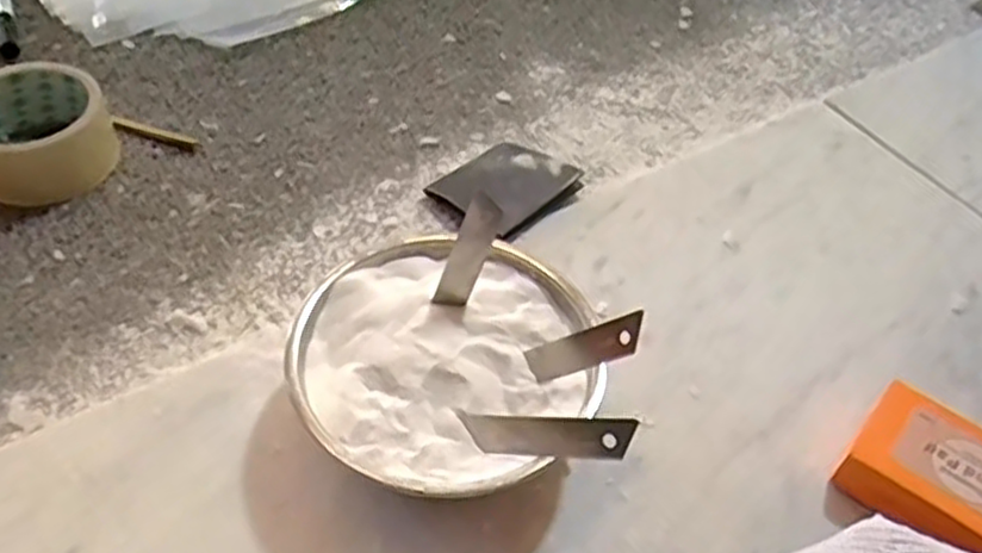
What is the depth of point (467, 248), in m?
0.425
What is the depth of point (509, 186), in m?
0.535
